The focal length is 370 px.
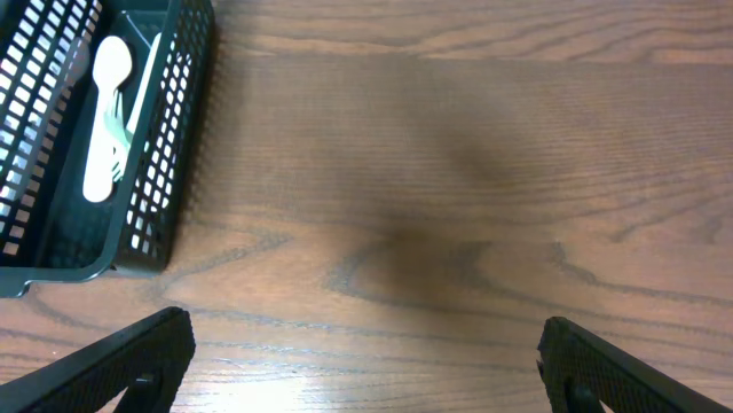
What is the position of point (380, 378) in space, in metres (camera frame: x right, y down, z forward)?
(0.012, 0.122, 0.260)

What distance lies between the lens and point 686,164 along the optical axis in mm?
318

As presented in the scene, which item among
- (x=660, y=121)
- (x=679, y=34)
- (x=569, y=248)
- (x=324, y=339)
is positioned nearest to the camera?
(x=324, y=339)

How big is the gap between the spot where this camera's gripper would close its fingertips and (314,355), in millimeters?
188

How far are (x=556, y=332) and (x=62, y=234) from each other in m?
0.347

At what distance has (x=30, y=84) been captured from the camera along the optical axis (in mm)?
279

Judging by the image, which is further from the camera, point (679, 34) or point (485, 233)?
point (679, 34)

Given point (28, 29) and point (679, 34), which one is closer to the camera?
point (28, 29)

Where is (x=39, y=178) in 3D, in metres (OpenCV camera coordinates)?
(-0.252, -0.021, 0.287)

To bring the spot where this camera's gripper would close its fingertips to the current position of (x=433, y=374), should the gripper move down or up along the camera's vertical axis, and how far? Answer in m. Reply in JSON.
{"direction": "down", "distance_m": 0.085}

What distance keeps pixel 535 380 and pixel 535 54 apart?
290mm

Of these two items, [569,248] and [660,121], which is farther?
[660,121]

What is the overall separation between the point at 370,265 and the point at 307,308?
57 mm

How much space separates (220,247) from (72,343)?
12.2 centimetres

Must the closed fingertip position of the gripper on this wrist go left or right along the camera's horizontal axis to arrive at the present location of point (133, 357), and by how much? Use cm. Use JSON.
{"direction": "left", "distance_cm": 4.6}

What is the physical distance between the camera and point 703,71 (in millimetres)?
351

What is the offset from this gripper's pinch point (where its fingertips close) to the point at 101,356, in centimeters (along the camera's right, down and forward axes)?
(-4.9, -0.6, -2.5)

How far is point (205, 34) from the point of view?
0.338 m

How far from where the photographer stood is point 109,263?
208 mm

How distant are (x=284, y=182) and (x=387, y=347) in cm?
15.3

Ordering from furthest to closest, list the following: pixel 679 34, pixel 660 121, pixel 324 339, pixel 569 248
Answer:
pixel 679 34
pixel 660 121
pixel 569 248
pixel 324 339

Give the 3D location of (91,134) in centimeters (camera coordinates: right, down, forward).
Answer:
(-23.5, -6.0, 31.9)

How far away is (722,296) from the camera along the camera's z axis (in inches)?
11.02

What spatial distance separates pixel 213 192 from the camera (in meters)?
0.307

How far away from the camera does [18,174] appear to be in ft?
0.885

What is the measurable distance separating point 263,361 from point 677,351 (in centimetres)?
29.8

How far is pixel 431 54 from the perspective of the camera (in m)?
0.357
